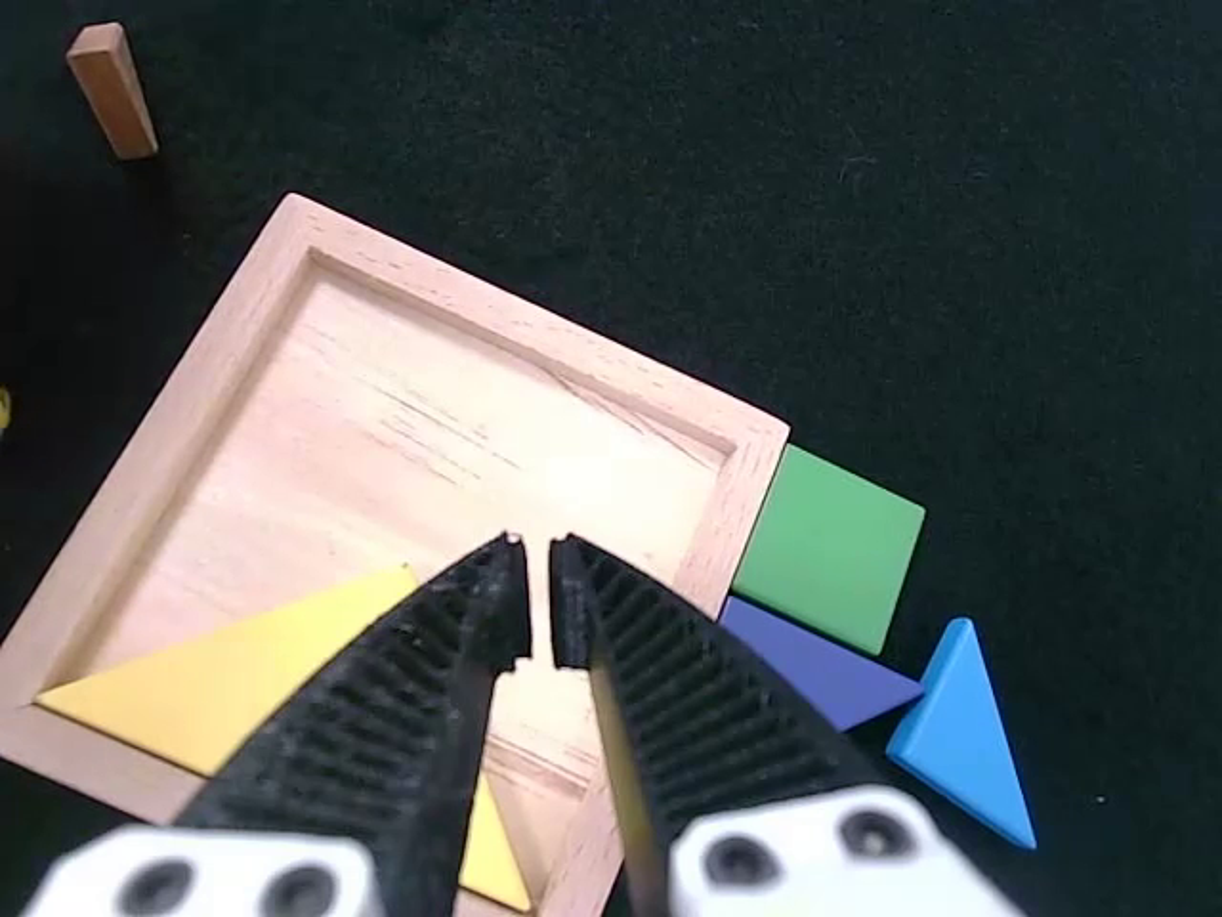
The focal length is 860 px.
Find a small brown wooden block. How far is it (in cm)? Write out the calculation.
Position in the image: (111, 86)
Opposite edges: (86, 101), (141, 85)
Size in the image = √((141 - 86)² + (101 - 85)²) = 57 px
Physical size ≈ 1.1 cm
Depth = focal length · physical size / size in the image = 860 · 1.1 / 57 = 16.6 cm
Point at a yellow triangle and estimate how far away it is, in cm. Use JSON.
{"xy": [287, 658], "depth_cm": 16.5}
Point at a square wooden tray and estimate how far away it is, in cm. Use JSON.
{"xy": [535, 341], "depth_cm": 19.0}
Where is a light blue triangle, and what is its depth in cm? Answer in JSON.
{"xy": [963, 736], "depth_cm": 18.1}
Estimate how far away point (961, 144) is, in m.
0.23
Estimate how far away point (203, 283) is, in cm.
18.6
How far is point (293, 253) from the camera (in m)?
0.19
